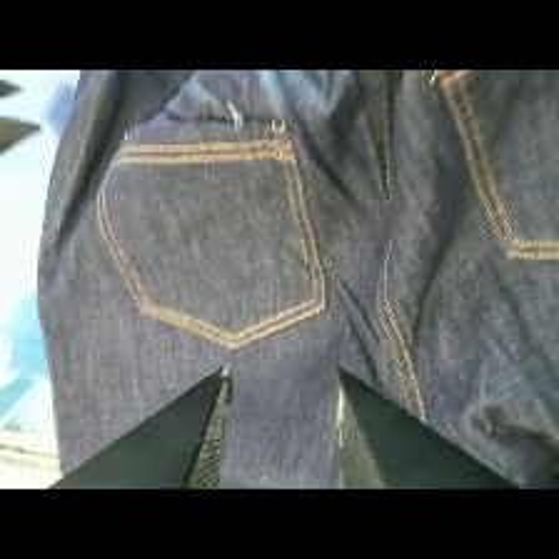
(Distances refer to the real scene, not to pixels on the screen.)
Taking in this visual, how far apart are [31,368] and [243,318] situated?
0.18m

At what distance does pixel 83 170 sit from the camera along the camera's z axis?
1.202 feet

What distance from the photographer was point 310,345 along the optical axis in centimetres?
34.7

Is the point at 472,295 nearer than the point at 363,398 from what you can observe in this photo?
No

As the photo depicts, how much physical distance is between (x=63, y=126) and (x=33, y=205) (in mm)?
61

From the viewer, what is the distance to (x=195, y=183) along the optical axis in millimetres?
336

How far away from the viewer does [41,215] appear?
39.7cm

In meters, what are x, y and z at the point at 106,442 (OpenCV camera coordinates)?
(-0.100, 0.097, 0.420)

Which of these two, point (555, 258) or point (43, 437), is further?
point (43, 437)

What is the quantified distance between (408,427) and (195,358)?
0.26 meters

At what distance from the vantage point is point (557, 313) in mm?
300

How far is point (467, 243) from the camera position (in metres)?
0.30

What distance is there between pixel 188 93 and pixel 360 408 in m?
0.24

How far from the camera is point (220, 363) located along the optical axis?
37.2 cm

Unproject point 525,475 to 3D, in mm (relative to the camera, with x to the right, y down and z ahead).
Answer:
(158, 92, 322)

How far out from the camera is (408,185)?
30.1 centimetres

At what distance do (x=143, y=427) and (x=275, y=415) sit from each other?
24.4 centimetres

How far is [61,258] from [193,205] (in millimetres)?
113

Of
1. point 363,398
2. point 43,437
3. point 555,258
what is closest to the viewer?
point 363,398

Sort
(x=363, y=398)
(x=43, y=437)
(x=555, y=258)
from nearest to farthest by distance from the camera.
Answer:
(x=363, y=398) < (x=555, y=258) < (x=43, y=437)

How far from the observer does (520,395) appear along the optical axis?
12.36 inches

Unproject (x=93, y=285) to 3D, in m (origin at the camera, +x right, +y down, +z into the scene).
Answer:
(-0.102, -0.017, 0.390)

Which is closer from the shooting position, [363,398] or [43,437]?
[363,398]
